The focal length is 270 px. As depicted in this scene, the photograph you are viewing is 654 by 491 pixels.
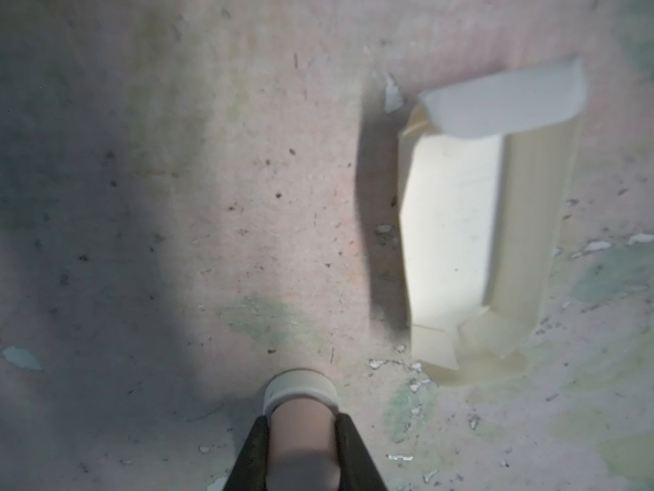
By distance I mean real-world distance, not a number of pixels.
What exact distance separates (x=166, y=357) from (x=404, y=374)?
8.4 centimetres

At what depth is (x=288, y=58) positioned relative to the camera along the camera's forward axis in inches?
2.40

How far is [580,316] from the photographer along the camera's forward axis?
9.8cm

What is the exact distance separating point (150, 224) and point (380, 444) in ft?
0.389

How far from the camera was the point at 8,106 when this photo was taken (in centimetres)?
5.7

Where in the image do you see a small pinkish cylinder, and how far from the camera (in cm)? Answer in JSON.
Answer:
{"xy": [303, 442], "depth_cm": 7.5}

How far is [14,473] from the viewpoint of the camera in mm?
101

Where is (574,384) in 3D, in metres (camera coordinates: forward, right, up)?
(0.110, 0.093, -0.049)

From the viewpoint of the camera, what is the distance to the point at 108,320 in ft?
0.258

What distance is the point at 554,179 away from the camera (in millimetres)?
77

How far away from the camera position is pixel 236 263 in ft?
0.252

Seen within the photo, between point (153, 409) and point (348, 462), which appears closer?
point (348, 462)

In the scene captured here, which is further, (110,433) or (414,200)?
(110,433)

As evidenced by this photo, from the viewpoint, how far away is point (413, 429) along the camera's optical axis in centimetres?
11.2

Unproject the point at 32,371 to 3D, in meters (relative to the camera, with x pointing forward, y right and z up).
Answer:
(0.082, -0.102, -0.040)

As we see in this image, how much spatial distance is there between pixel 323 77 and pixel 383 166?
0.92 inches

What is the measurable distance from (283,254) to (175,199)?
31 millimetres

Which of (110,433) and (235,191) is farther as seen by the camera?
(110,433)
